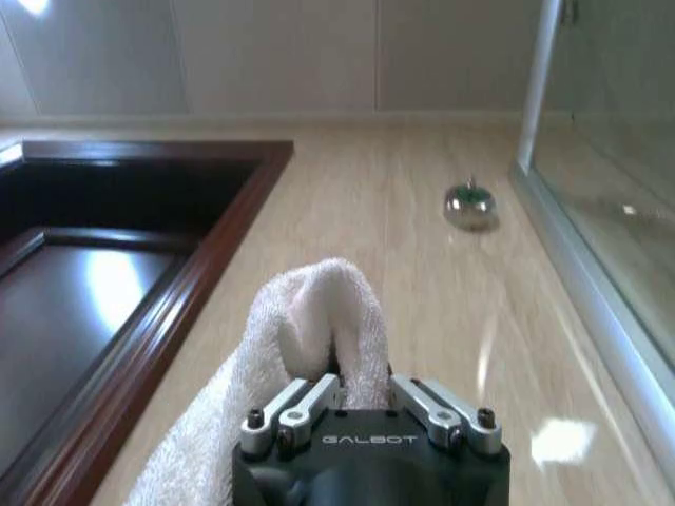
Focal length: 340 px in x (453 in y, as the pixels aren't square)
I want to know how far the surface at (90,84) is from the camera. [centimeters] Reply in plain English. I'd say 113.2 centimetres.
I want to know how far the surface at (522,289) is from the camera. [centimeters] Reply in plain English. I'd say 46.6 centimetres.
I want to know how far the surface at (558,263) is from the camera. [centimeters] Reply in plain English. I'd say 49.0 centimetres.
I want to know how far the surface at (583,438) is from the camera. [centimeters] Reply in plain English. I'd say 30.9 centimetres.
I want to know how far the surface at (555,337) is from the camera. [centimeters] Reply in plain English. I'd say 40.0 centimetres.
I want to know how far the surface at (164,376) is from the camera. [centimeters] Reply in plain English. I'd say 39.3 centimetres.
